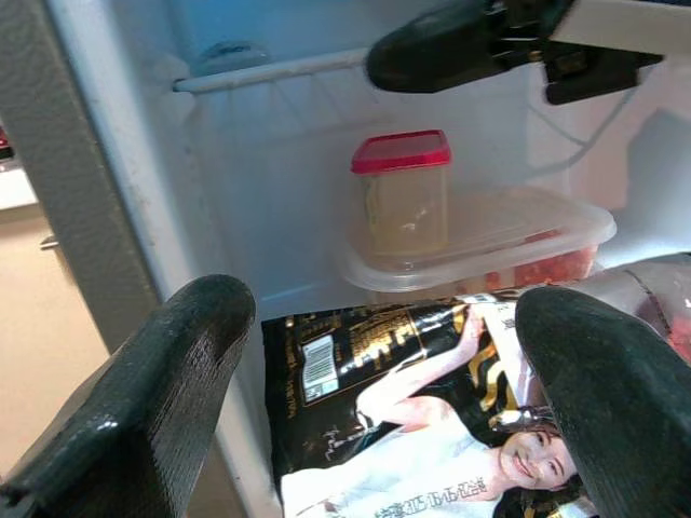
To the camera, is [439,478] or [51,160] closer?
[51,160]

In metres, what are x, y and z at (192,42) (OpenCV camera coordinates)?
(-0.118, -0.163, 0.330)

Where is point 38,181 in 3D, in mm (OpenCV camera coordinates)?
(-87, -21, 122)

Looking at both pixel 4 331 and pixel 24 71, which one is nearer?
pixel 24 71

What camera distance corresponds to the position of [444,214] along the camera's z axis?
0.933 ft

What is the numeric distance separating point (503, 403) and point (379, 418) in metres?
0.055

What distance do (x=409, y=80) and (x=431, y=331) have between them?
112 mm

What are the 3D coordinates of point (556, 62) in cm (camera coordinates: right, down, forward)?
(6.9, -6.5, 14.6)

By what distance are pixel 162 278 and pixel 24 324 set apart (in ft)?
1.760

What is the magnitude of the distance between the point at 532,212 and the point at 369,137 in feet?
0.456

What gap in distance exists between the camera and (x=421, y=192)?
0.274 metres

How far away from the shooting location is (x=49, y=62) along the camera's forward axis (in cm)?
11.3

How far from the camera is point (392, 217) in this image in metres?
0.285

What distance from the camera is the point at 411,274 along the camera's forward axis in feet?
0.873

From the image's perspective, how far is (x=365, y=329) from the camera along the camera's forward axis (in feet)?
0.755

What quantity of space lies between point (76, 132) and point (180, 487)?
0.327ft

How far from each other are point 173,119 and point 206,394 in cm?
14.8

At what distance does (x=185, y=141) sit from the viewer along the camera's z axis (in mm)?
210

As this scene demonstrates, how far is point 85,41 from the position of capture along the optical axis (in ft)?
0.379

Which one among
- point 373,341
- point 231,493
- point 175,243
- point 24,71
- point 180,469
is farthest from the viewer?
point 373,341

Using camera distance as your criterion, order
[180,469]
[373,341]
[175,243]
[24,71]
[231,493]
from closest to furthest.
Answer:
[180,469] < [24,71] < [175,243] < [231,493] < [373,341]

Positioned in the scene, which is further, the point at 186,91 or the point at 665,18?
the point at 186,91

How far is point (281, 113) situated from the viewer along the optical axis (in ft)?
1.100
